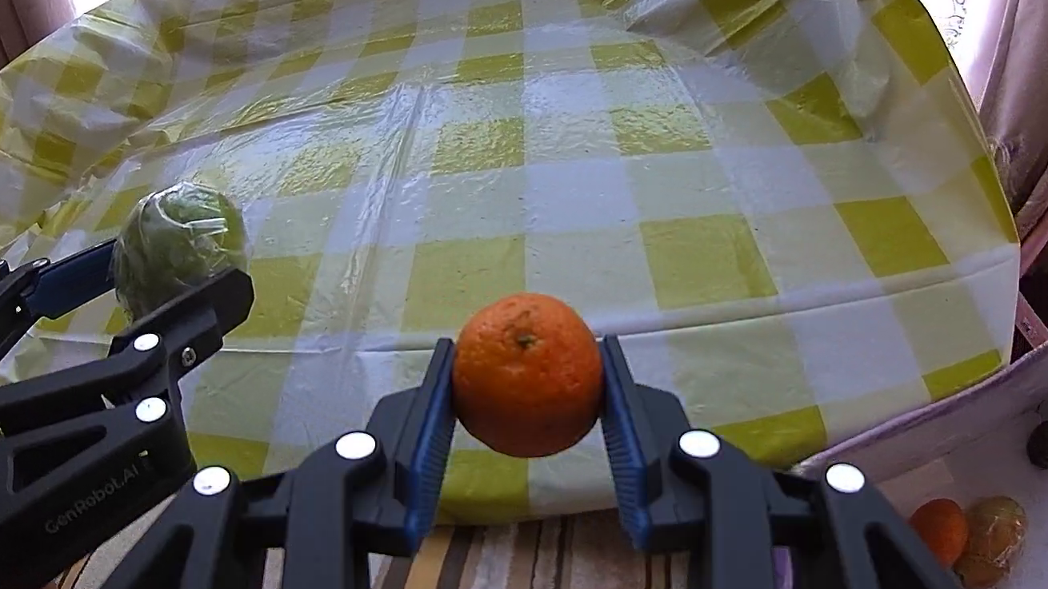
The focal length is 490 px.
(1) Along the camera's depth axis, is the orange located at (530,364) closer or farther than the yellow-checked plastic cover located at (650,93)?
Solution: closer
(2) In the image, going from the yellow-checked plastic cover located at (650,93) to the orange located at (530,364), is the direction up or down?
Solution: down
(3) Does the orange located at (530,364) have a width below 5 centimetres?
Solution: yes
